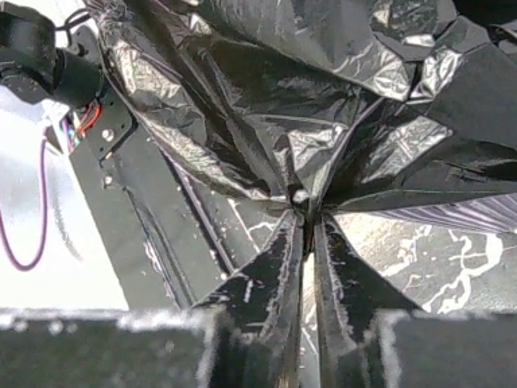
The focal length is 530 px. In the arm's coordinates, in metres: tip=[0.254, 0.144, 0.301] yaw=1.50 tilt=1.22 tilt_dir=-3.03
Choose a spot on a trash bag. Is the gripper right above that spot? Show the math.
Trash bag: pixel (352, 18)
Where the gripper would land: (490, 286)
Error right in the picture ≈ 0.027 m (measured parallel to the ground, though from here the point appears left of the landing spot)
Error up in the picture ≈ 0.043 m
Picture right, in the arm's axes = (cos(yaw), sin(yaw)) = (cos(1.50), sin(1.50)) = (0.071, 0.997)
Picture up, in the arm's axes = (-sin(yaw), cos(yaw)) = (-0.997, 0.071)
Move = error right × picture right + error up × picture up = 0.027 × (0.071, 0.997) + 0.043 × (-0.997, 0.071) = (-0.041, 0.030) m
Goal = tip + move = (0.254, 0.144) + (-0.041, 0.030) = (0.213, 0.174) m
Distance to move = √((-0.041)² + 0.030²) = 0.051 m
Lined up (within 0.02 m)? 0.051 ≥ 0.02, so no
